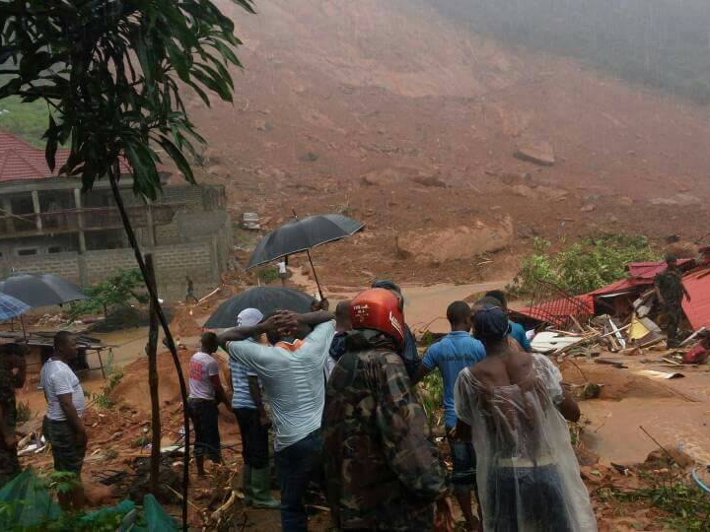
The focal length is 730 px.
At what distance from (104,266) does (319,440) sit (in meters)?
22.7

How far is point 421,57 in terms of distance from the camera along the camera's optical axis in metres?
56.6

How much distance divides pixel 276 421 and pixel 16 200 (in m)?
26.4

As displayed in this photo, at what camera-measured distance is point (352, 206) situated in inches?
1317

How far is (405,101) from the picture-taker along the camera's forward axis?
5089 cm

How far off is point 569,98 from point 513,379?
178 ft

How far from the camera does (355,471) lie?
2.77 m

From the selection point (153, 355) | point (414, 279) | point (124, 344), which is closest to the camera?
point (153, 355)

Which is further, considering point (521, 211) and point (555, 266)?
point (521, 211)

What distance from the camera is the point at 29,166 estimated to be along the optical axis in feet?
95.1

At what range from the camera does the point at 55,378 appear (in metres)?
5.10

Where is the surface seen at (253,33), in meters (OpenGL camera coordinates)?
(-7.68, 17.76, -55.68)

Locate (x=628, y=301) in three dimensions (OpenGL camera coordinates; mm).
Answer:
(5493, -722, -14458)

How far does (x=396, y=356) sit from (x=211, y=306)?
788 inches

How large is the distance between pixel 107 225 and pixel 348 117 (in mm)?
24684

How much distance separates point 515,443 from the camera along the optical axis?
125 inches

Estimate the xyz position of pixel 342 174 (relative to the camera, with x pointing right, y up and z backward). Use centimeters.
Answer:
(-68, 510, -4069)

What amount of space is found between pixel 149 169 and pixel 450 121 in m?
47.1

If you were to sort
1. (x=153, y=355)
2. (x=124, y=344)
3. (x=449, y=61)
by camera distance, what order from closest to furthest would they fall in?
(x=153, y=355), (x=124, y=344), (x=449, y=61)

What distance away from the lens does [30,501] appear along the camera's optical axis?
153 inches

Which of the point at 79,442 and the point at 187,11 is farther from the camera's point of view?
the point at 79,442

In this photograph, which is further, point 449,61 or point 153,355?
point 449,61

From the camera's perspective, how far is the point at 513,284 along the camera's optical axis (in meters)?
20.7
